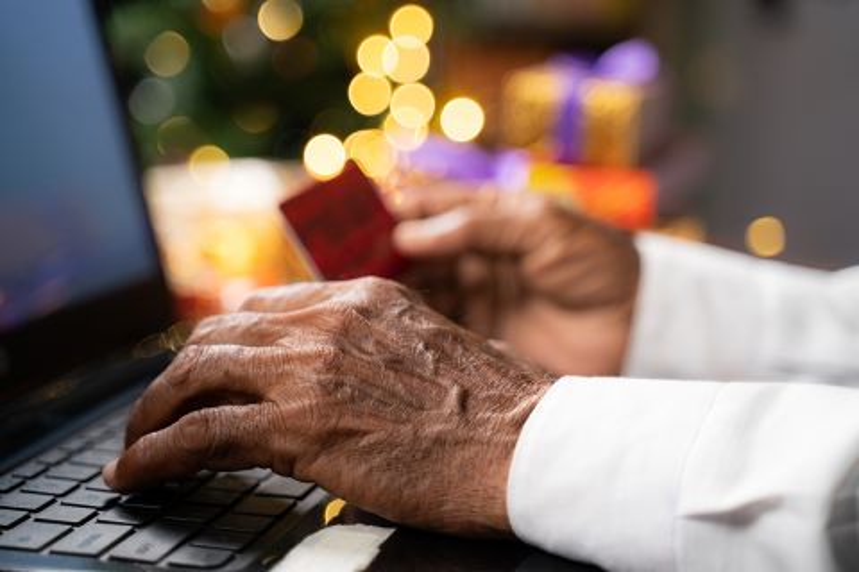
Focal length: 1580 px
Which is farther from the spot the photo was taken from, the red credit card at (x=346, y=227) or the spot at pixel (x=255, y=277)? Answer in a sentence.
That's the spot at pixel (x=255, y=277).
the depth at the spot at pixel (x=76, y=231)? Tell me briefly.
Close to 702 mm.
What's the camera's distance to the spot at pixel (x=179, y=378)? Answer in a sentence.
The spot at pixel (x=179, y=378) sits about 566 mm away.
